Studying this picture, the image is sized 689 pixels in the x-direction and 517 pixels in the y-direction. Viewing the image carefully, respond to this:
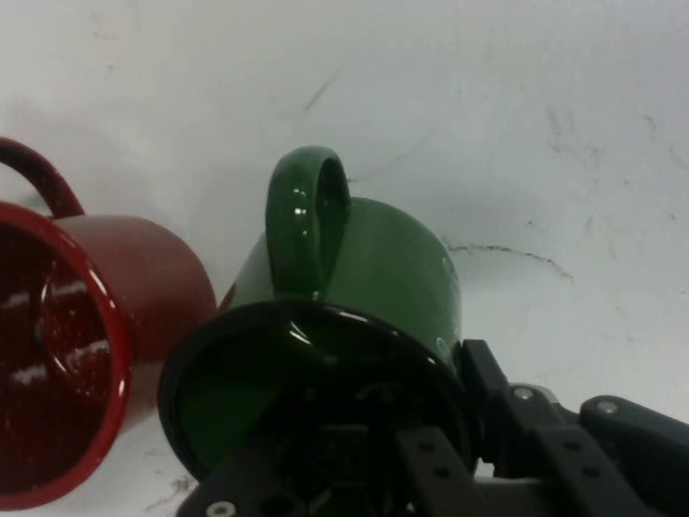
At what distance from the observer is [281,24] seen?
0.28 metres

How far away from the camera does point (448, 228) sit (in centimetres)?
26.9

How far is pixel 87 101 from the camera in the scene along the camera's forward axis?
0.973 feet

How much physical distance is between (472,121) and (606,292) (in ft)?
0.28

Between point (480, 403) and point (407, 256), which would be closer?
point (480, 403)

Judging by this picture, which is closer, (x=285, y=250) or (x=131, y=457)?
(x=285, y=250)

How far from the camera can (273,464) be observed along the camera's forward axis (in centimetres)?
11.7

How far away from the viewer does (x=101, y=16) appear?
29.2 centimetres

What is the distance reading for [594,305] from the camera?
0.26 m

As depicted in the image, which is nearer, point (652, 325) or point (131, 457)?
point (652, 325)

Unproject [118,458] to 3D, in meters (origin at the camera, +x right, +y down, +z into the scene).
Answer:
(-0.106, 0.094, 0.308)

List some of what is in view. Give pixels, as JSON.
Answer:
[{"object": "green mug", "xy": [355, 323]}, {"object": "red mug", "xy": [97, 323]}]

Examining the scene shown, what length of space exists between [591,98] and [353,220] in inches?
5.18

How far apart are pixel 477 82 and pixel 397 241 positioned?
0.12 metres

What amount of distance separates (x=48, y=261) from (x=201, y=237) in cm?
7.0

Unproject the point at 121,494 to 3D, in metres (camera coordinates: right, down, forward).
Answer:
(-0.105, 0.112, 0.309)

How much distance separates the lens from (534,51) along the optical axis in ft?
0.84

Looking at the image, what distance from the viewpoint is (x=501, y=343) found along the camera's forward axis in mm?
269
